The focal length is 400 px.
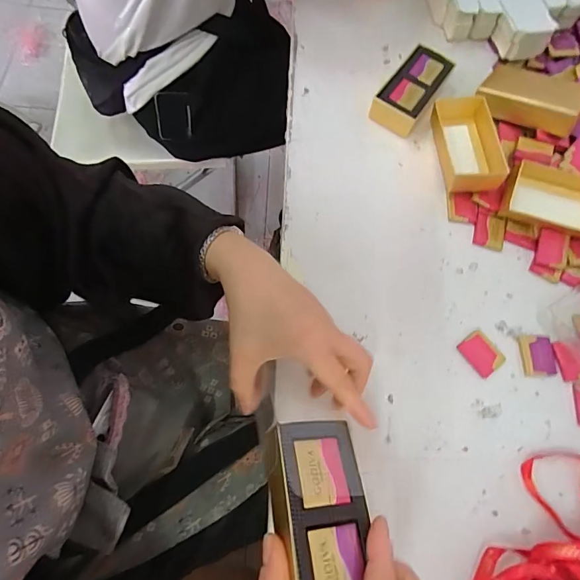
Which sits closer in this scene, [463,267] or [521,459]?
[521,459]

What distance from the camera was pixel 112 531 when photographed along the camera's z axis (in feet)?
1.15

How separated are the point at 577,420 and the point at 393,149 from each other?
34.8cm

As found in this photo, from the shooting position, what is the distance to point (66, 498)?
0.30 meters

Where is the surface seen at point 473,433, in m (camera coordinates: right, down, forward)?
(0.173, 0.135, 0.374)

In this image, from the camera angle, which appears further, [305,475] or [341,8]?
[341,8]

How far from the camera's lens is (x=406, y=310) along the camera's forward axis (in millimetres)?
409

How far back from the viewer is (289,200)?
17.41 inches

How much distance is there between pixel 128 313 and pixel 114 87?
440mm

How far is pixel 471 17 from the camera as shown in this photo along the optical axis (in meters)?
0.52

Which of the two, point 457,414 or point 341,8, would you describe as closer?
point 457,414

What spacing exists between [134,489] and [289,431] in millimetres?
246

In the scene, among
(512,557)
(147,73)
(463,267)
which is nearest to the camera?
(512,557)

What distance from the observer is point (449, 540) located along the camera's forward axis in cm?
33.8

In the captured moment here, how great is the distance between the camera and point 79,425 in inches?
13.57

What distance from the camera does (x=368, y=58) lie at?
525 millimetres

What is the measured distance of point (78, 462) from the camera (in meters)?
0.32

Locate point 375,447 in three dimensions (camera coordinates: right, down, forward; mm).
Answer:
(77, 142, 359)

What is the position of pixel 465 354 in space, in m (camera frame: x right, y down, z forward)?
(0.174, 0.064, 0.395)

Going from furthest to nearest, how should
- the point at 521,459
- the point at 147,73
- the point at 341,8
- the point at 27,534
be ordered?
the point at 147,73 > the point at 341,8 > the point at 521,459 > the point at 27,534

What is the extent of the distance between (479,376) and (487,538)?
139mm

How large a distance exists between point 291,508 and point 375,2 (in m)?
0.65

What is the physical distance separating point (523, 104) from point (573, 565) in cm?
46.4
